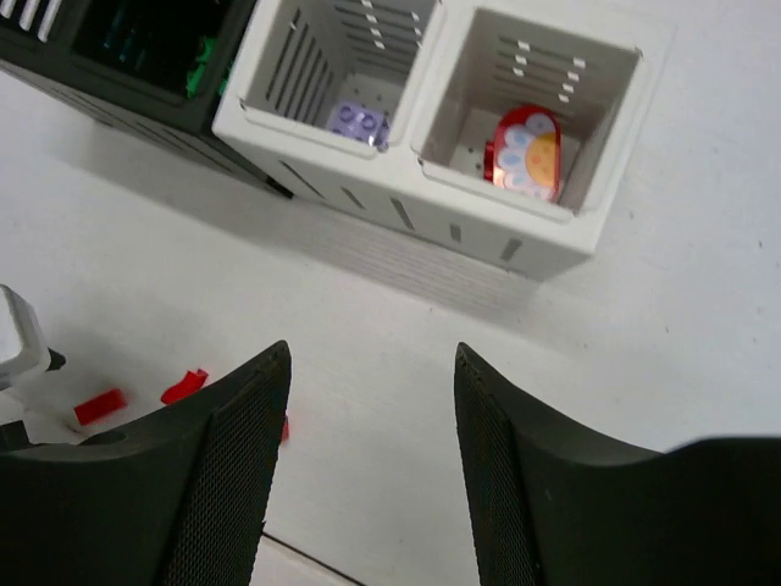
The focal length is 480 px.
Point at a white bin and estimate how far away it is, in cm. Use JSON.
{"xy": [581, 60], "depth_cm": 22.1}
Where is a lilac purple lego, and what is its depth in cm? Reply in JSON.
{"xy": [359, 122], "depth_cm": 30.5}
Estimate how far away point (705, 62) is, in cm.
31.8
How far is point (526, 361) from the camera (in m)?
0.330
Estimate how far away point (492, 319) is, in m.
0.335
